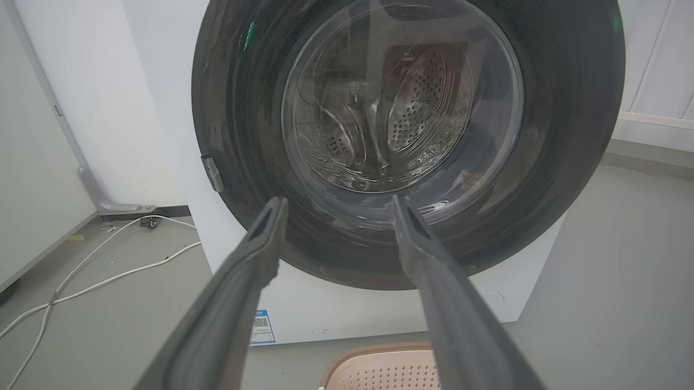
In this image, which is closer: the spot at pixel x=339, y=299 or the steel drum?
Answer:
The steel drum is closest.
Need depth of the small grey catch from the camera.
Answer:
Approximately 32.7 centimetres.
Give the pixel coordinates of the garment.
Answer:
I don't see the garment anywhere in the frame.
